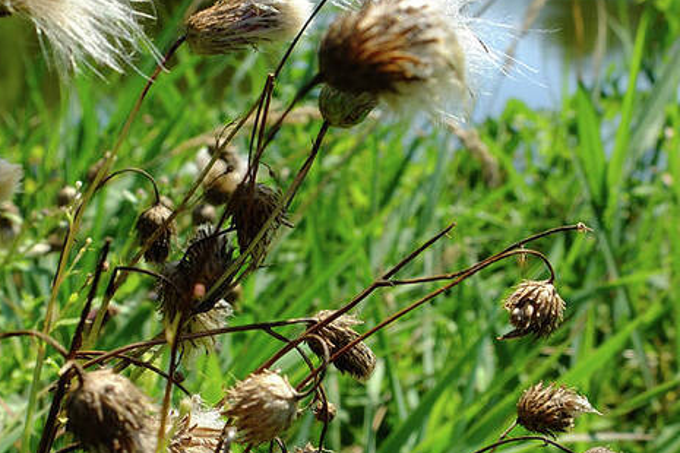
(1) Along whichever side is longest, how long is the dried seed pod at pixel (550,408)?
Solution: My estimate is 0.011 meters.
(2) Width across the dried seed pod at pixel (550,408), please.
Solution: 0.007 meters or so.
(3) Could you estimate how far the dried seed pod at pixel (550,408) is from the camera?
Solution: It's about 0.200 meters away.
